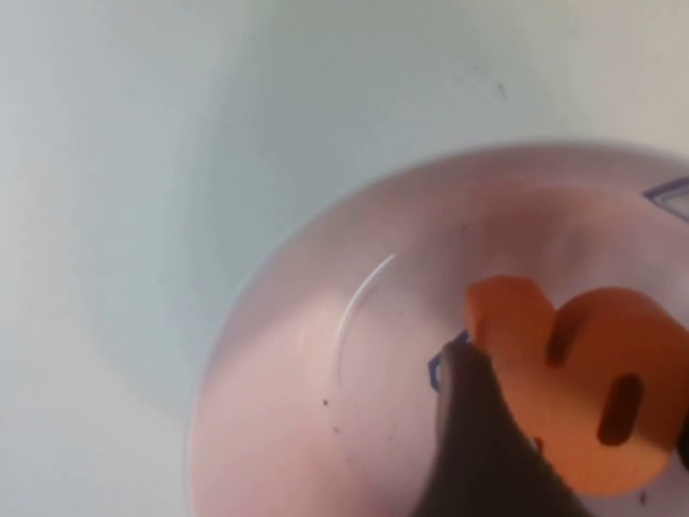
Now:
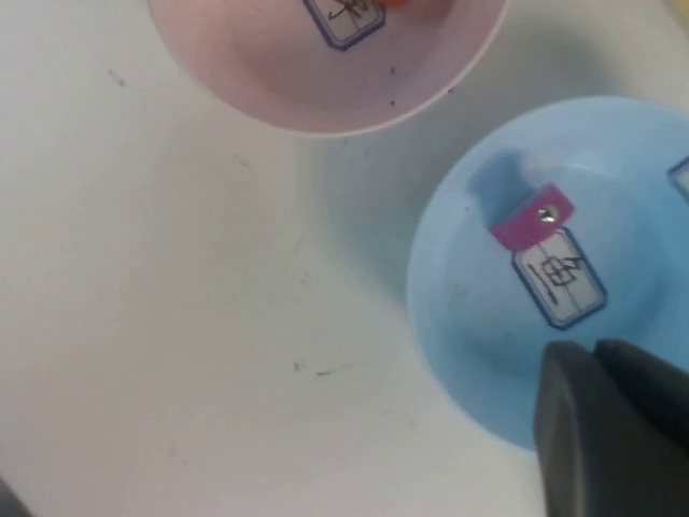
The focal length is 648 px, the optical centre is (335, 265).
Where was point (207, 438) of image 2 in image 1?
out of view
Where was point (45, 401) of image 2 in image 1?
out of view
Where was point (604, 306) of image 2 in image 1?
out of view
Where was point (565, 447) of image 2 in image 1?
on the gripper
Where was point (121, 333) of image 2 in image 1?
out of view
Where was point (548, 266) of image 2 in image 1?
out of view
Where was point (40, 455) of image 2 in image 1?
out of view
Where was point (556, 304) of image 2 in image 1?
out of view
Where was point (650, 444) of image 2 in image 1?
on the gripper
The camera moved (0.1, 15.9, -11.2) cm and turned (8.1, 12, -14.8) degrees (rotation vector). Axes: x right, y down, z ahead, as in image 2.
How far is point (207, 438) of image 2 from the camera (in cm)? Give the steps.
Same point in image 1: out of view, so can't triangulate
Depth by eye ≈ 27.4 cm
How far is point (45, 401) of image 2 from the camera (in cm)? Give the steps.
Same point in image 1: out of view, so can't triangulate
Depth by eye ≈ 27.7 cm
